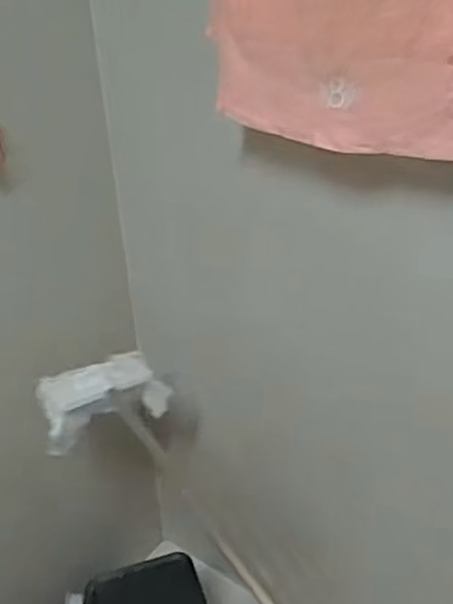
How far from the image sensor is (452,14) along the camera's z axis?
68.6cm

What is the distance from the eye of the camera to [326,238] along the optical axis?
1.109 meters

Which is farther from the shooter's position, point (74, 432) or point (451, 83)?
point (74, 432)

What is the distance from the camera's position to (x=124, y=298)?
1.410 m

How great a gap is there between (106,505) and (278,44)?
1049 millimetres

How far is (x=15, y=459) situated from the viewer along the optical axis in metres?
1.392

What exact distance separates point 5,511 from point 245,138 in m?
0.848

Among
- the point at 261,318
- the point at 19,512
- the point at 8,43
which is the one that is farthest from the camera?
the point at 19,512

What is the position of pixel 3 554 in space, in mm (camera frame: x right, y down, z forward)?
(-430, 492, 1410)

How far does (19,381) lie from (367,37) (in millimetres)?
908

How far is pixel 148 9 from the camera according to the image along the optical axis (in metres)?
1.110

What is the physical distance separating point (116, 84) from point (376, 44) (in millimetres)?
544

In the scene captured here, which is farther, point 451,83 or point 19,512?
point 19,512

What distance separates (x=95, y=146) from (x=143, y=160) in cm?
8.4

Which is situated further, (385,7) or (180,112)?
(180,112)

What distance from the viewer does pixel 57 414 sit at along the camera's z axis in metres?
1.127

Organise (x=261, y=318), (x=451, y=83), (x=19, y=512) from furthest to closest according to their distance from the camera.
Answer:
(x=19, y=512) → (x=261, y=318) → (x=451, y=83)

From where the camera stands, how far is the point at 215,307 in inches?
51.15

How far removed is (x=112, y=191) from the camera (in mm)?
1307

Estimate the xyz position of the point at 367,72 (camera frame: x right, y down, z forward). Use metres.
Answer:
(0.153, -0.247, 0.783)

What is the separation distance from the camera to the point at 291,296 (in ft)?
3.869

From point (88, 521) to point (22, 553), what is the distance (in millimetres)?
141

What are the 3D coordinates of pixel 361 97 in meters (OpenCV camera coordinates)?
(0.150, -0.226, 0.803)
